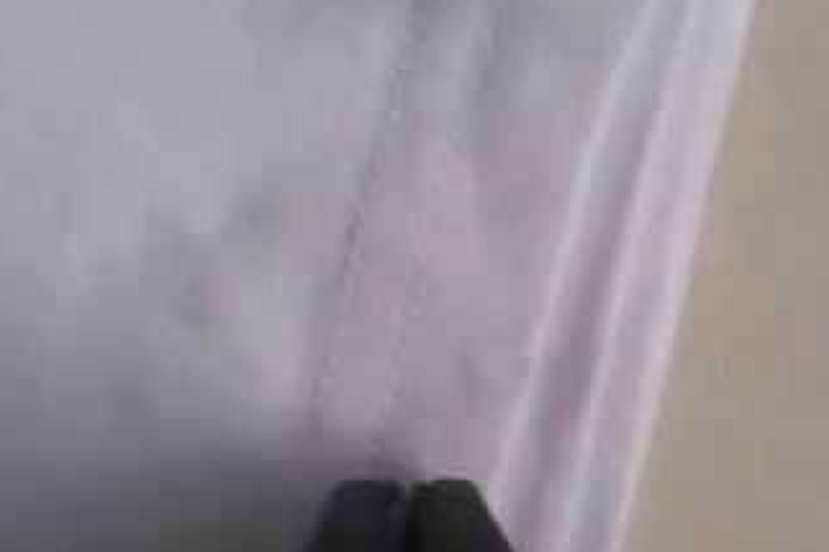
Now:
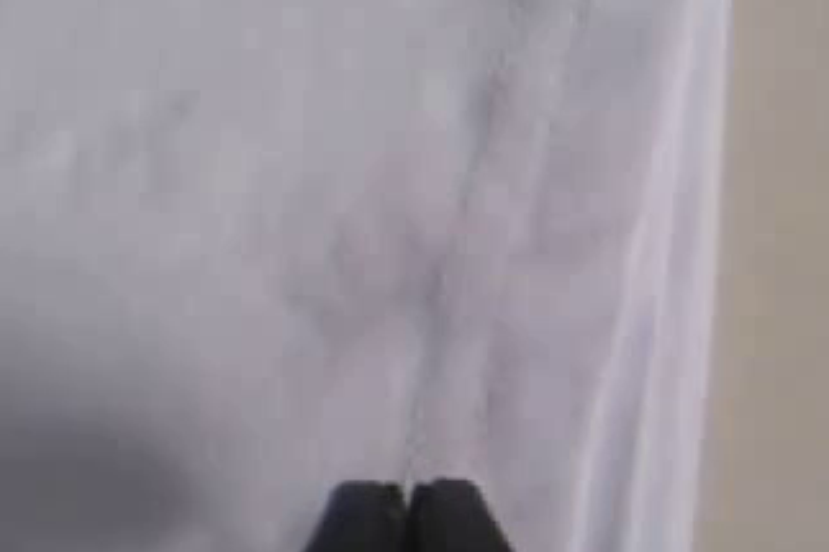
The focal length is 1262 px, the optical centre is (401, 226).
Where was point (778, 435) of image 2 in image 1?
[797, 150]
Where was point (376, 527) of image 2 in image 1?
on the gripper
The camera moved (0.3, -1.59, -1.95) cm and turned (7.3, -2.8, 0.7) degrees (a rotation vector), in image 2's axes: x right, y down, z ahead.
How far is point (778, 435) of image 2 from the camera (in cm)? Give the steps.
Same point in image 1: (797, 150)
Lens distortion: small
Corrected for the turn = (797, 150) rotated by (-7.3, 2.8, -0.7) degrees = (866, 306)
Disparity in y = 306 − 435 = -129 px
Pixels from centre = 306 − 226 = 80 px
Depth = (focal length × move down − pixels from centre × move ahead) / disparity = (1262 × (-1.59) − 80 × (-1.95)) / (-129) = (-2006.58 − (-156)) / (-129) = -1850.58 / (-129) = 14.3 cm
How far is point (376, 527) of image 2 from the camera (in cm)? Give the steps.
Same point in image 1: it moves with the camera, so can't triangulate
Estimated depth ≈ 10.4 cm
